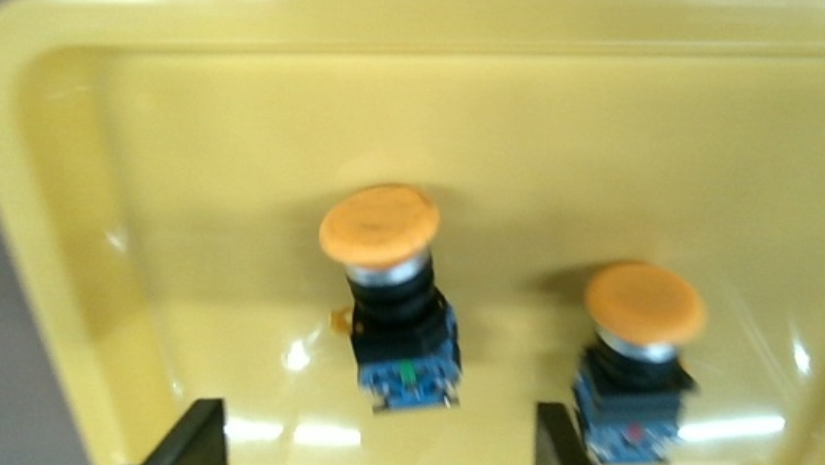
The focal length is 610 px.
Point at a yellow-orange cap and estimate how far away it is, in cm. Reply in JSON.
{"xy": [642, 302], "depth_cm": 21.3}
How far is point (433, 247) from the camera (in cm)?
22.3
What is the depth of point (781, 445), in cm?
27.6
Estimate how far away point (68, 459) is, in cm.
27.3
